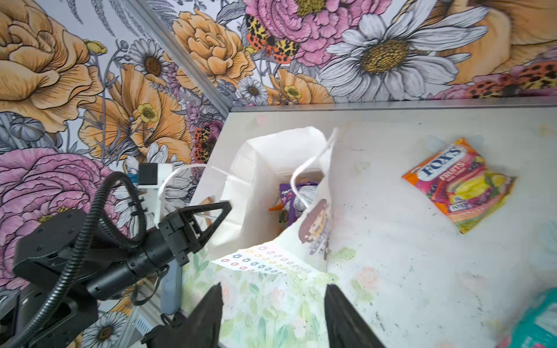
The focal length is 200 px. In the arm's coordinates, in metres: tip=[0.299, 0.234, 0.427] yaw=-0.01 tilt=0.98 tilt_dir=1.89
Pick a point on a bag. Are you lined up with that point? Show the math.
Bag: at (254, 179)
Going straight down, the gripper lands at: (351, 285)
Gap right in the picture: about -0.122 m
Gap up in the picture: about 0.168 m
Picture right, in the arm's axes = (cos(yaw), sin(yaw)) = (cos(-0.01), sin(-0.01)) = (1.000, -0.010)
Picture up, in the arm's axes = (-sin(yaw), cos(yaw)) = (0.010, 1.000)
Move = gap right * picture right + gap up * picture up = -0.122 * (1.000, -0.010) + 0.168 * (0.010, 1.000) = (-0.120, 0.169) m
Goal = tip + move = (0.299, 0.234) + (-0.120, 0.169) = (0.179, 0.403) m
Length of the move = sqrt((-0.120)^2 + 0.169^2) = 0.207 m
Lined up (within 0.02 m)? 0.207 >= 0.02, so no
